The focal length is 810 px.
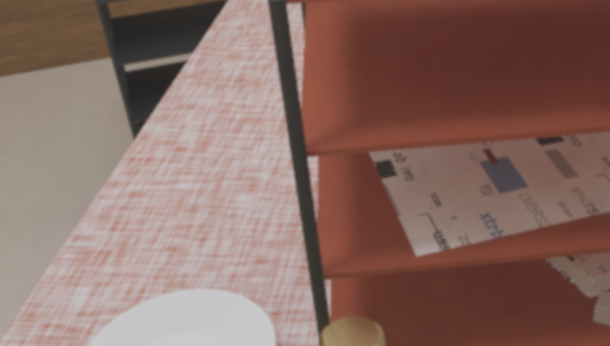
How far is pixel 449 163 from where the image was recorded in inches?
33.03

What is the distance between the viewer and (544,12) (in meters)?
0.81

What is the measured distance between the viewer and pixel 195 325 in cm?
88.1

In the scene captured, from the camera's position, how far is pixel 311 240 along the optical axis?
69.5cm

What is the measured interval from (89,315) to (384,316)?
31.8 centimetres

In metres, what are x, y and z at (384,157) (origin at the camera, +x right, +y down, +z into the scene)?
(0.084, -0.016, 0.862)

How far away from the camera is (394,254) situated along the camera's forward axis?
73.4 cm

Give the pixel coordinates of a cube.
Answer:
(609, 308)

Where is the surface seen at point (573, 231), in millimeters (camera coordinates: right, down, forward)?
(247, 55, 727)

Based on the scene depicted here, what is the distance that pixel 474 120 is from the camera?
26.00 inches

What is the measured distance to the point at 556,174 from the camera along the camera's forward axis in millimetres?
801

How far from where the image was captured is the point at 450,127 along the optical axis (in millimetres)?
655
